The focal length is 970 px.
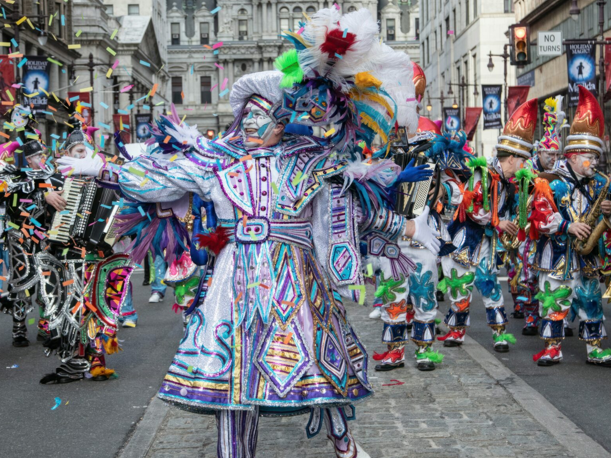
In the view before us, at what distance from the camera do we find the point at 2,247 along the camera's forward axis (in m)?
11.2

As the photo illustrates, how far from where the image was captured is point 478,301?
13941 millimetres

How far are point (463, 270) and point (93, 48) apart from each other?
58.7 m

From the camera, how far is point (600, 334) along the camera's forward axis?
8680 mm

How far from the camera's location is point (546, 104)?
1055 cm

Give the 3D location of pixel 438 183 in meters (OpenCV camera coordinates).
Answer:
(1.02, -0.35, 7.39)

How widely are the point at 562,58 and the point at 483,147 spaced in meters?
16.0

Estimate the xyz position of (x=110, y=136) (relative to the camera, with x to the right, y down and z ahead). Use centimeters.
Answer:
(-156, -74, 773)

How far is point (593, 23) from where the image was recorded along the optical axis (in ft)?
143

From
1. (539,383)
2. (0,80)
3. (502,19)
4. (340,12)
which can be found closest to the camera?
(340,12)

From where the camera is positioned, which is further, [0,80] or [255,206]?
[0,80]

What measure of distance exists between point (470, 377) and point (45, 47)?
45.9m

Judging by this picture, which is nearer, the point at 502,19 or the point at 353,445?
the point at 353,445

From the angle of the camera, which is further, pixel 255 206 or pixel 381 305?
pixel 381 305

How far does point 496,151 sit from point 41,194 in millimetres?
4303

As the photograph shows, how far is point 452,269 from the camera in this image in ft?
29.8

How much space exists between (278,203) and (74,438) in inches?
95.8

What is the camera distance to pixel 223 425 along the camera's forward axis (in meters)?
4.99

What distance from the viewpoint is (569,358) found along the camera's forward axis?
358 inches

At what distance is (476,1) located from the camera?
6482 centimetres

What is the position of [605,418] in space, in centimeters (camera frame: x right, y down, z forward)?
(207, 130, 669)

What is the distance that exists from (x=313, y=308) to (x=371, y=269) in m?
7.75

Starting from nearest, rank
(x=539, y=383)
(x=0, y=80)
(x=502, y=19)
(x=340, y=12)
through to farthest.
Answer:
(x=340, y=12) < (x=539, y=383) < (x=0, y=80) < (x=502, y=19)
